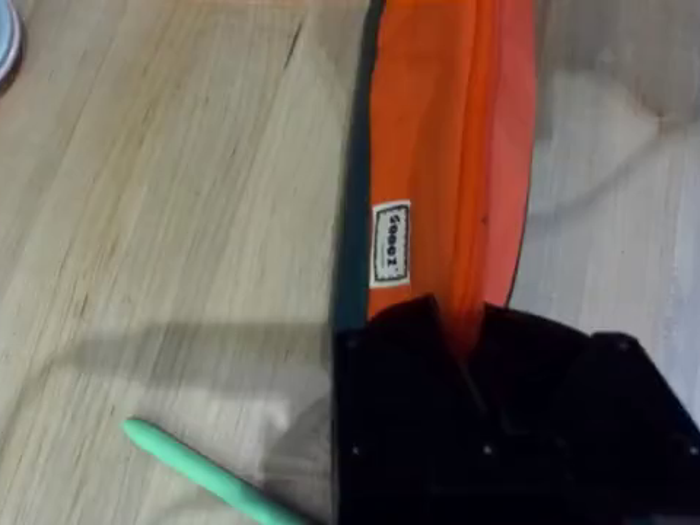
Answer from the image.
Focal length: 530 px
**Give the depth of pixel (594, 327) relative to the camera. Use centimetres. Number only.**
28

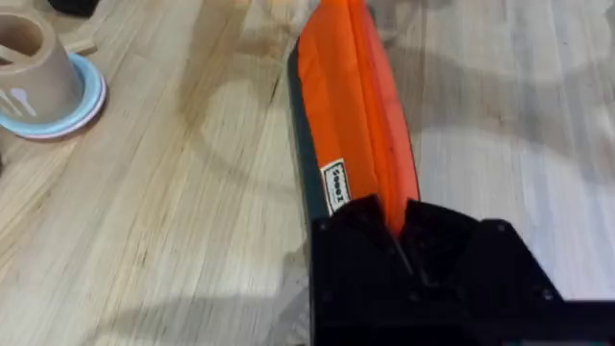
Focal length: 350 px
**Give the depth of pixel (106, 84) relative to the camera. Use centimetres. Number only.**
30

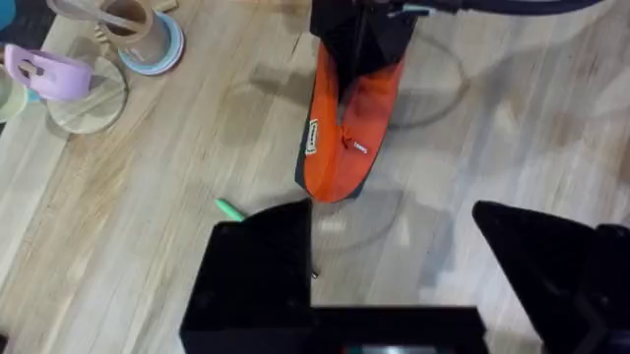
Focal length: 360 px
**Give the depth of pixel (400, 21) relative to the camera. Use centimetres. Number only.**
28

